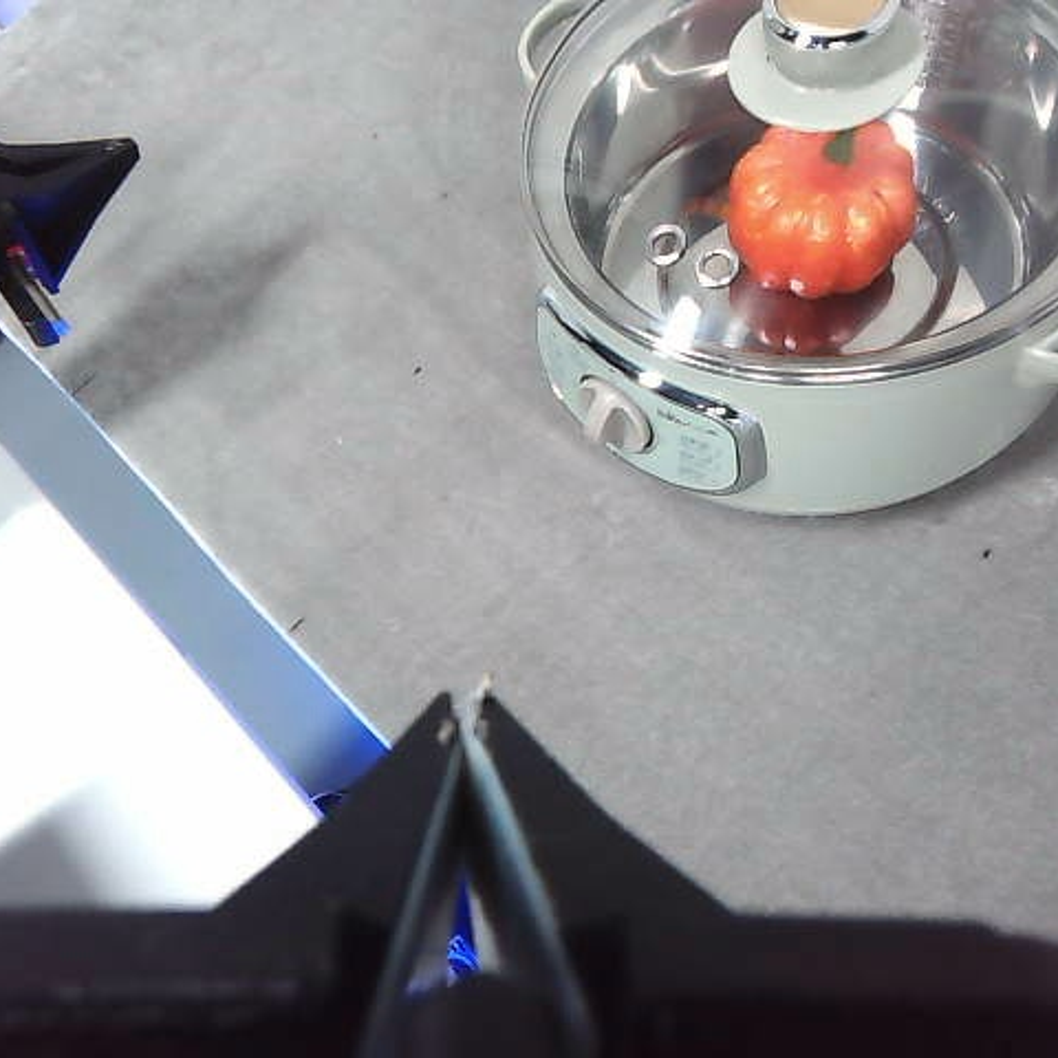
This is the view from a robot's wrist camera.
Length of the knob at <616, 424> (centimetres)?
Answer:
3.8 cm
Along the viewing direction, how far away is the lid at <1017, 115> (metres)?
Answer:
0.430 m
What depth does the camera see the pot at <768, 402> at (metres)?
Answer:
0.369 m
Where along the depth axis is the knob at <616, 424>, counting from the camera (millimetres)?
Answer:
417 mm
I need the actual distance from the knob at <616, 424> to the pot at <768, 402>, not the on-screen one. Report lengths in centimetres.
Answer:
6.9 cm
